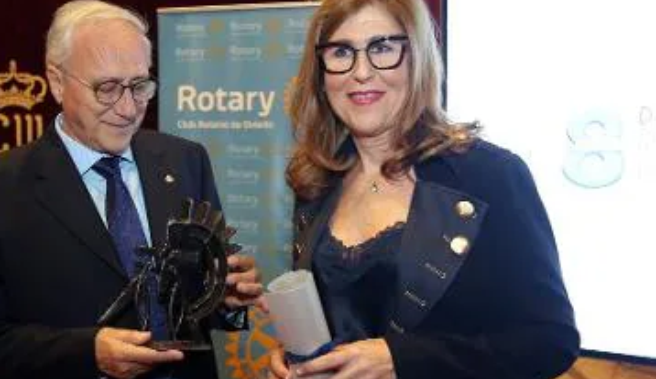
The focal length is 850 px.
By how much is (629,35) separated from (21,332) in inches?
58.8

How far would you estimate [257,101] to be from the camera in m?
3.80

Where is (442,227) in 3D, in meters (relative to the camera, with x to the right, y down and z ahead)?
(0.19, 0.06, 1.41)

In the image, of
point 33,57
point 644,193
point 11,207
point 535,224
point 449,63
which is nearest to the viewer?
point 535,224

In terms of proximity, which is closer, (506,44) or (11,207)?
(11,207)

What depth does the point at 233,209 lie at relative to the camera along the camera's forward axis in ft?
12.7

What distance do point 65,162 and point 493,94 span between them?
1170mm

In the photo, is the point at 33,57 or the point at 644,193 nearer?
the point at 644,193

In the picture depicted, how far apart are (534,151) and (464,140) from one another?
2.77 feet

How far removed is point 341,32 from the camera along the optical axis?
148 cm

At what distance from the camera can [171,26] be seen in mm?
3885

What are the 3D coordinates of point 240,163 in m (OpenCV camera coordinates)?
(-0.39, -0.12, 3.84)

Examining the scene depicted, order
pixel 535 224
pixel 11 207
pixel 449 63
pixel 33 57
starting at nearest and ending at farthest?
pixel 535 224 < pixel 11 207 < pixel 449 63 < pixel 33 57

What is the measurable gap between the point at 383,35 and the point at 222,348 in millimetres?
2664

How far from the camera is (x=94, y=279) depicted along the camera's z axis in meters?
1.68

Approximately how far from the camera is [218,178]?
3.86 meters

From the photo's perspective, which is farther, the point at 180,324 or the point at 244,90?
the point at 244,90

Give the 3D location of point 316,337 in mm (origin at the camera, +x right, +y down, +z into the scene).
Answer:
(-19, 232, 1326)

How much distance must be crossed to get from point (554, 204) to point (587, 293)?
0.80 ft

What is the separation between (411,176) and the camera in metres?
1.54

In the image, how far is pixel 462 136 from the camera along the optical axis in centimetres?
149

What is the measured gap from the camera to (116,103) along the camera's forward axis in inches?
68.8

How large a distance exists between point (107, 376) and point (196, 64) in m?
2.45
